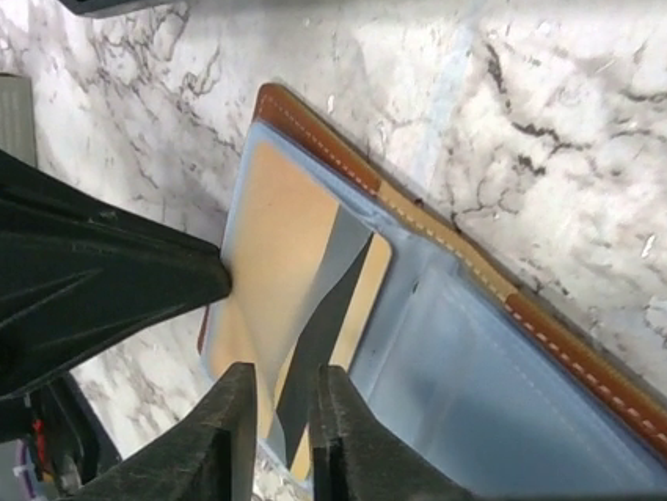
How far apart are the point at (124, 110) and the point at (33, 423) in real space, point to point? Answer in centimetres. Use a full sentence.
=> From the point at (124, 110) to the point at (33, 423) it is 24.8 centimeters.
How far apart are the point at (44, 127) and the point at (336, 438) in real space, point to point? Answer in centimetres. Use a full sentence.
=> From the point at (44, 127) to the point at (336, 438) it is 32.8 centimeters.
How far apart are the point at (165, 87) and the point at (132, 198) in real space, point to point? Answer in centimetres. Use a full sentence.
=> From the point at (165, 87) to the point at (132, 198) it is 5.7 centimeters.
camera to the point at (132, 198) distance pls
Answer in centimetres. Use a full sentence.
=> The estimated depth of the point at (132, 198) from the camera is 28.8 centimeters.
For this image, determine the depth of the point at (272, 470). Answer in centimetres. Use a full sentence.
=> The point at (272, 470) is at a depth of 22.6 centimeters.
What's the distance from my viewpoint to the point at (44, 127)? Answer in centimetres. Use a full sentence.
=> The estimated depth of the point at (44, 127) from the camera is 36.9 centimeters.
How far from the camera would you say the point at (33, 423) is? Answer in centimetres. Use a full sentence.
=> The z-distance from the camera to the point at (33, 423) is 42.9 centimeters.
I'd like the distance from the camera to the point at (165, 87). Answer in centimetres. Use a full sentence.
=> Looking through the camera, the point at (165, 87) is about 25.2 centimeters away.
